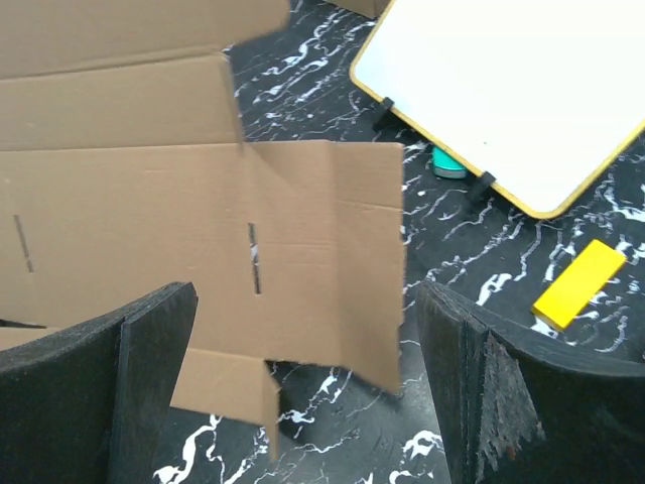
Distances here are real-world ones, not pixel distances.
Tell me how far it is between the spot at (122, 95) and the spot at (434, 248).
about 301 millimeters
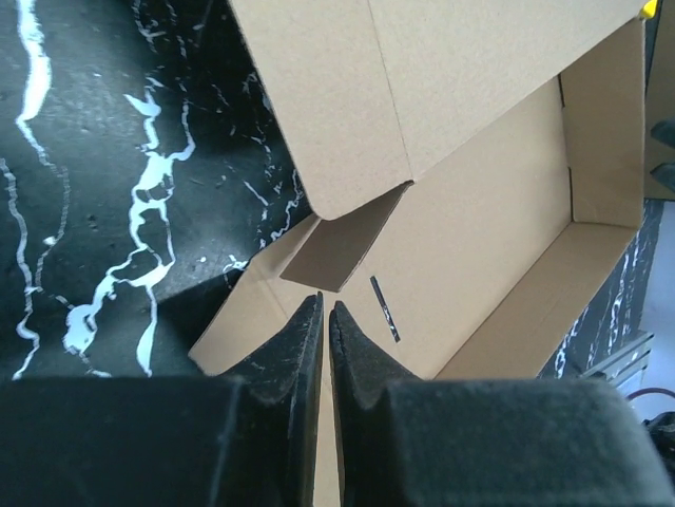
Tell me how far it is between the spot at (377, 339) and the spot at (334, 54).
about 186 millimeters
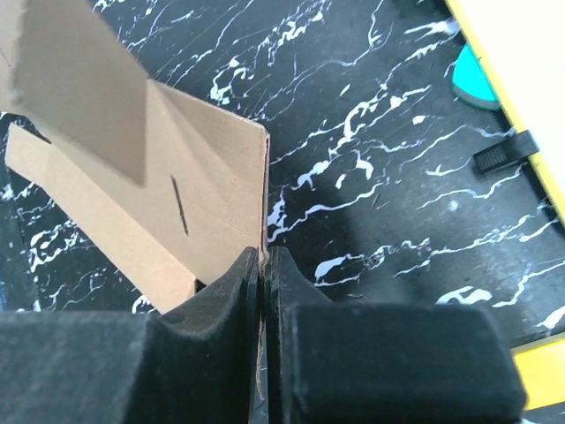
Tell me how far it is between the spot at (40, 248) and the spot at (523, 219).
about 479 millimeters
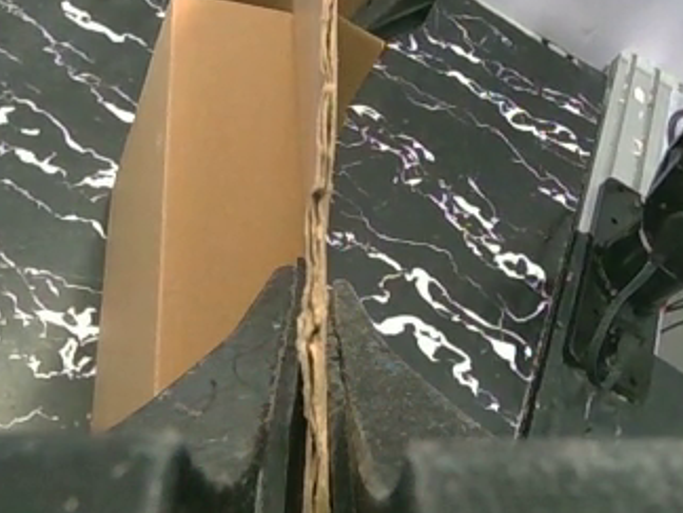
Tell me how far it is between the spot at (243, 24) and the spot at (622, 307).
about 399 millimeters
